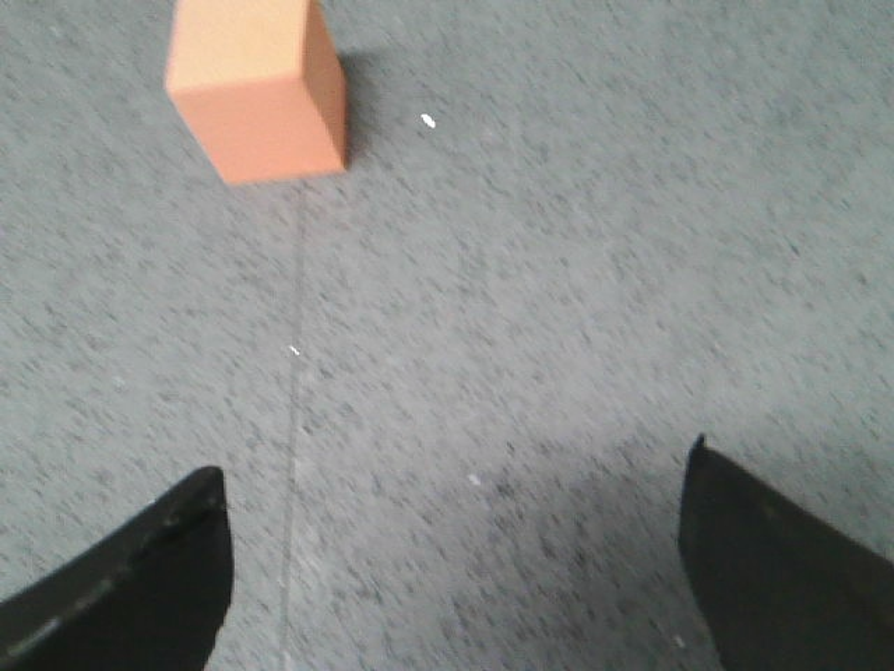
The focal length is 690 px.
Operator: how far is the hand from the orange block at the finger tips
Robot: 22.8 cm.
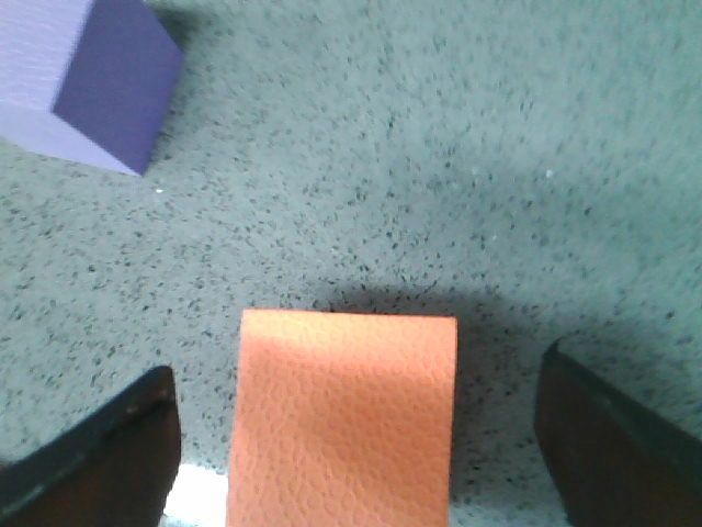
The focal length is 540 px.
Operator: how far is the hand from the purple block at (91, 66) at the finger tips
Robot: 14.8 cm.
